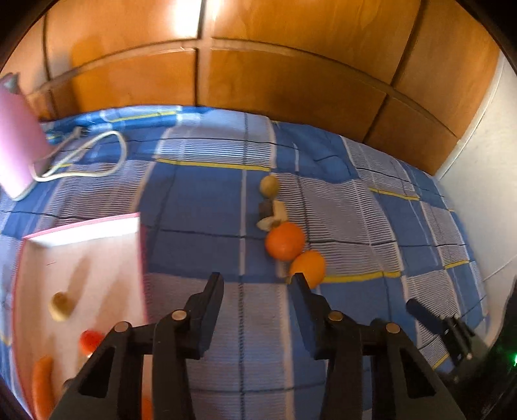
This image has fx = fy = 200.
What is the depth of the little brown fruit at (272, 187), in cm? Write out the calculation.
Real size ≈ 2.5 cm
Endpoints: (260, 182), (279, 190)
Size in the image = sqrt((279 - 260)^2 + (190 - 182)^2) = 21 px
Depth = focal length * real size / size in the image = 200 * 2.5 / 21 = 23.8 cm
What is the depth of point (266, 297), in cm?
17.9
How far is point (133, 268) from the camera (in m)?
0.162
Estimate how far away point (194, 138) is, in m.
0.275
